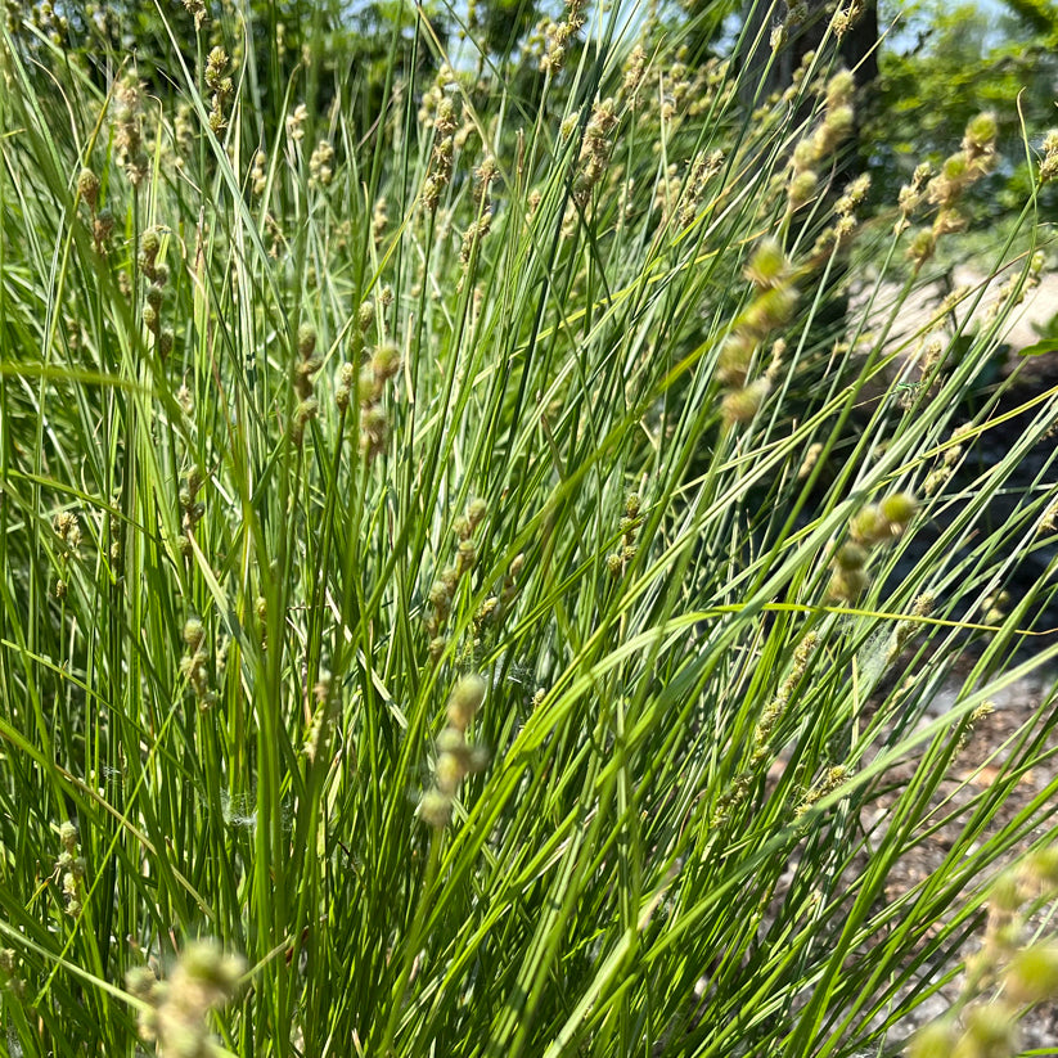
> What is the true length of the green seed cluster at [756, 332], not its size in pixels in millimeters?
31 mm
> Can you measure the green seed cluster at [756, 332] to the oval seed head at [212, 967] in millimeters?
129 mm
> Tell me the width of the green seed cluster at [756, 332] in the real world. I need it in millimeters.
9 mm
